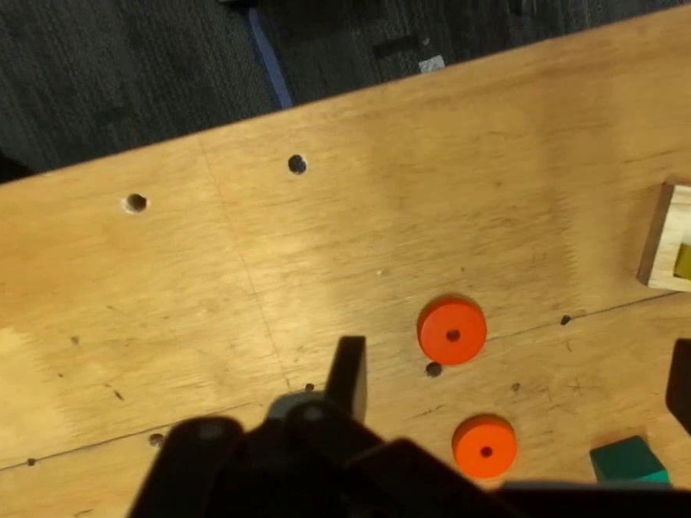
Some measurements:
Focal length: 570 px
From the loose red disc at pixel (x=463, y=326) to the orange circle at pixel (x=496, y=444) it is 77mm.
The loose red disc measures 37mm across.
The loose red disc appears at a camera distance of 300mm.
